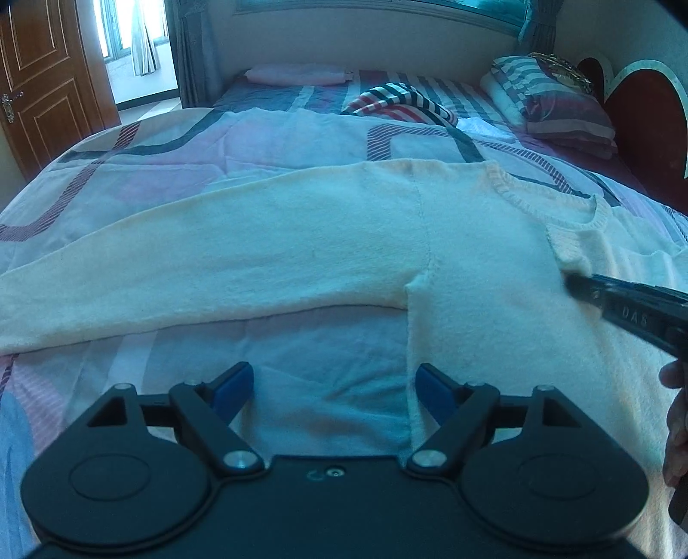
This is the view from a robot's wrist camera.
<question>If you measured from the camera, would pixel (470,376) or pixel (151,100) be closer?
A. pixel (470,376)
B. pixel (151,100)</question>
<answer>A.</answer>
<question>Let me know the depth of pixel (582,196).
A. 140mm
B. 1334mm
C. 297mm
D. 629mm</question>
<answer>C.</answer>
<question>From where this photo was taken, how far away is pixel (179,62)?
A. 2075mm
B. 3362mm
C. 1281mm
D. 5448mm</question>
<answer>C.</answer>
<question>So how far is pixel (474,350) from pixel (296,118)?
A. 338mm
B. 489mm</question>
<answer>A.</answer>
<question>Tell me if pixel (474,350) is nearer to the camera than 300mm.
A. No
B. Yes</question>
<answer>B.</answer>
<question>How far is pixel (296,118) from me, looking through this camera?
A. 240mm
B. 161mm
C. 357mm
D. 108mm</question>
<answer>C.</answer>
<question>Tell me the distance from the viewpoint to pixel (224,296).
A. 396mm
B. 185mm
C. 1814mm
D. 847mm</question>
<answer>B.</answer>
<question>I need the actual distance from pixel (224,296) to pixel (179,62), not the on-screen one.
A. 7859mm
B. 3832mm
C. 16120mm
D. 1868mm</question>
<answer>D.</answer>
